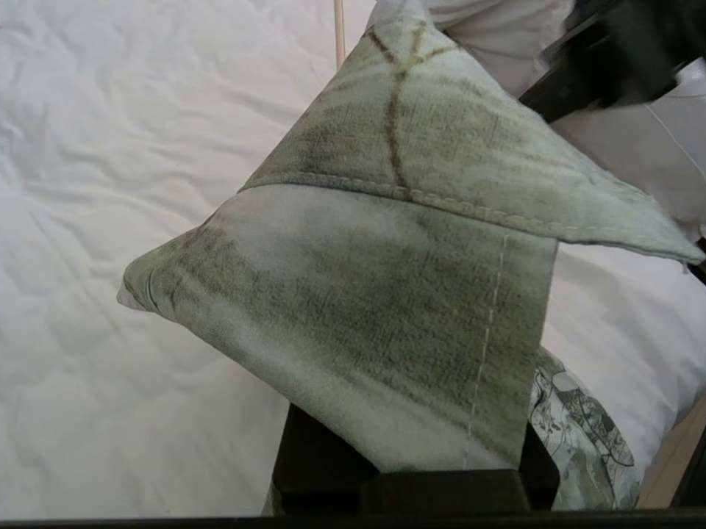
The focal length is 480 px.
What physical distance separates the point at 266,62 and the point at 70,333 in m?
0.41

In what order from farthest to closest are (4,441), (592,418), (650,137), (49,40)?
(650,137), (49,40), (592,418), (4,441)

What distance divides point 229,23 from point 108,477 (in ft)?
1.84

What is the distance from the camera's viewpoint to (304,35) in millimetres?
649

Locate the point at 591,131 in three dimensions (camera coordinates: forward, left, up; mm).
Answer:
(1073, -525, 295)

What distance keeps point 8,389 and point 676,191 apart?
47.40 inches

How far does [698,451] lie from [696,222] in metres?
0.74

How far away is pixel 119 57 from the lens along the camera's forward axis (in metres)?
0.56

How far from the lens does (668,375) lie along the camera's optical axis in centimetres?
51.3

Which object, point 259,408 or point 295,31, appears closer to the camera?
point 259,408

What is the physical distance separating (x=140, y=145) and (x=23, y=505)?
1.140 ft

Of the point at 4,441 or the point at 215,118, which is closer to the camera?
the point at 4,441

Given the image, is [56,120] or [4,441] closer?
[4,441]

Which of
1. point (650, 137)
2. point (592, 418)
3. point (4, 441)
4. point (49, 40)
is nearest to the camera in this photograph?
point (4, 441)

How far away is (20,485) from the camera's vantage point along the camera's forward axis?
328 millimetres

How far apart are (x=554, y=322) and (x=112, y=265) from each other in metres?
0.43

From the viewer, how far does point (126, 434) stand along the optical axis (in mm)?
357

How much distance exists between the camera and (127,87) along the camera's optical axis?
0.54 metres

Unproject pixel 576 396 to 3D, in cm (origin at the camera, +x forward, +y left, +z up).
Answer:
(44.8, -20.7, -12.3)

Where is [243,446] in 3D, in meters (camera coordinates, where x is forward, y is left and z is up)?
(0.371, 0.087, -0.144)

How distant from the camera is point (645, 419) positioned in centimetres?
48.0

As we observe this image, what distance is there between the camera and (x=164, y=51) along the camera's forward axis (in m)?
0.58

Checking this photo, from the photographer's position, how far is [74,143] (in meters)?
0.48
